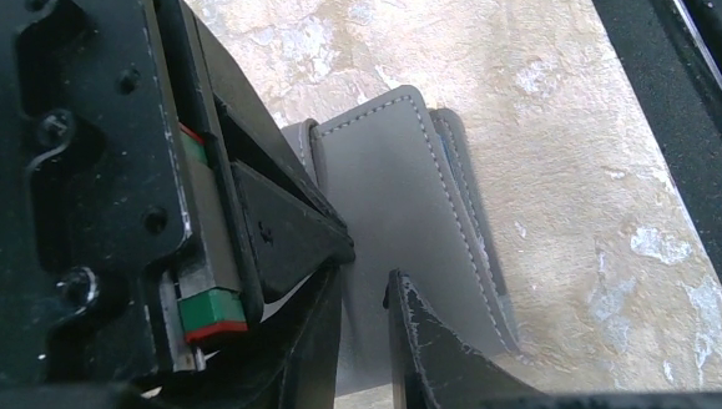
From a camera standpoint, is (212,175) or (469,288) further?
(469,288)

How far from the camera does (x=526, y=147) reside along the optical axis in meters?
0.154

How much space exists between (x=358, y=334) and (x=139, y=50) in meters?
0.105

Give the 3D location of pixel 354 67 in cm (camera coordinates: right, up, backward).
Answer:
(-0.2, 4.5, -17.7)

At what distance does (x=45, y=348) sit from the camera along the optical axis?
2.39 inches

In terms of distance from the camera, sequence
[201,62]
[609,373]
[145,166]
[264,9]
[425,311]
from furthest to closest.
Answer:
1. [264,9]
2. [609,373]
3. [425,311]
4. [201,62]
5. [145,166]

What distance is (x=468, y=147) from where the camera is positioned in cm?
16.0

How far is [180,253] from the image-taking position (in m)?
0.067

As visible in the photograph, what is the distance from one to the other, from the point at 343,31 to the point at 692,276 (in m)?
0.129

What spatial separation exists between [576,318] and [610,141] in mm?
50

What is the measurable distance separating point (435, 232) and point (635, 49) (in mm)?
87

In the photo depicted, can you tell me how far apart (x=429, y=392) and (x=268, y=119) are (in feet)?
0.238

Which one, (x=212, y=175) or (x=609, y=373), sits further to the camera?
(x=609, y=373)

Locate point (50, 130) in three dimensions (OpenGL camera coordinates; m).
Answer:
(-0.039, 0.009, -0.070)

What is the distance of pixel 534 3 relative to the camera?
0.514ft

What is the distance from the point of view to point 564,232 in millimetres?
147

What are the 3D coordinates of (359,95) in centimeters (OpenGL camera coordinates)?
(0.0, 3.6, -17.6)

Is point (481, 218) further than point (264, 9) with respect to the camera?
No

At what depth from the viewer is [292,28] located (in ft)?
0.617

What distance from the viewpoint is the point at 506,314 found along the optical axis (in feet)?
0.493

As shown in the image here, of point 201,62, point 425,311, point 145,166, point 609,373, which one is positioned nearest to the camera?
point 145,166

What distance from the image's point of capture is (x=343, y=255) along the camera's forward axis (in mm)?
146

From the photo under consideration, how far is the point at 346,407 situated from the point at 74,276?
0.121 meters
